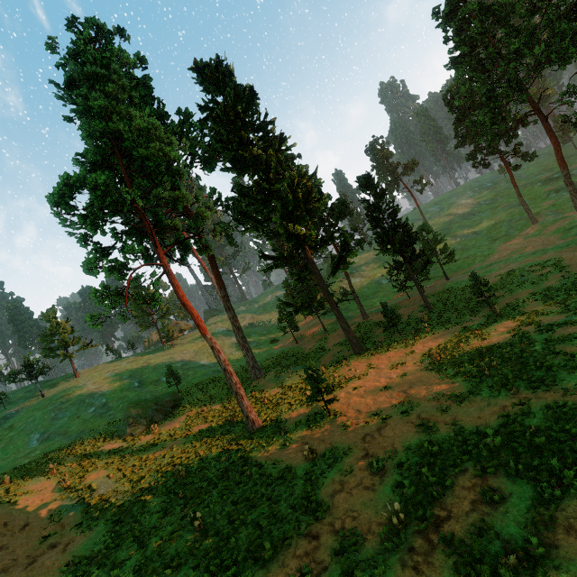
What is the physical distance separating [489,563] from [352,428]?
8.81 m

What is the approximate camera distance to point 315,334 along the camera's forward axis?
136 feet

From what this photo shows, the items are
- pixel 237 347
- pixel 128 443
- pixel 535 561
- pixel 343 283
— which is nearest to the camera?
pixel 535 561

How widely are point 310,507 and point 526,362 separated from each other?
1271 cm

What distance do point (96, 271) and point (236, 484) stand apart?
14.6 m

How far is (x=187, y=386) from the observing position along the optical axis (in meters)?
35.6

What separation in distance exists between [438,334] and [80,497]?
2726 cm

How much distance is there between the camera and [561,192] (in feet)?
157

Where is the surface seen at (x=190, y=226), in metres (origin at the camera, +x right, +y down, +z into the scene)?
(-7.49, -4.73, 22.08)

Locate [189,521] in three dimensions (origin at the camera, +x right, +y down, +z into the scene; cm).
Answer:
(-424, 1001, 1239)

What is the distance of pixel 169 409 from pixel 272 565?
74.8 feet

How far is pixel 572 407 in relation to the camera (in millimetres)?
10633

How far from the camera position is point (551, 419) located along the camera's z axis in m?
10.6

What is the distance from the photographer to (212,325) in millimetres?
66938

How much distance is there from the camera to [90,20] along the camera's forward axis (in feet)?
96.9

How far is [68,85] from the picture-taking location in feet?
72.2

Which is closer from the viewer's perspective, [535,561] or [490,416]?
[535,561]

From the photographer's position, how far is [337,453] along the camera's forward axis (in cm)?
1406

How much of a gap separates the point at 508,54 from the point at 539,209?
28.1 meters

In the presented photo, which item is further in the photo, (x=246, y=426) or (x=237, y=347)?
(x=237, y=347)

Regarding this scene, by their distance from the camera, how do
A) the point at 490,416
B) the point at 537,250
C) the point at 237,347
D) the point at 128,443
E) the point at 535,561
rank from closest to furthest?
the point at 535,561 → the point at 490,416 → the point at 128,443 → the point at 537,250 → the point at 237,347

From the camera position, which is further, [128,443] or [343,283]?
[343,283]

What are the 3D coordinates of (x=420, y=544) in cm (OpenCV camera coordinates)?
(381, 738, 833)
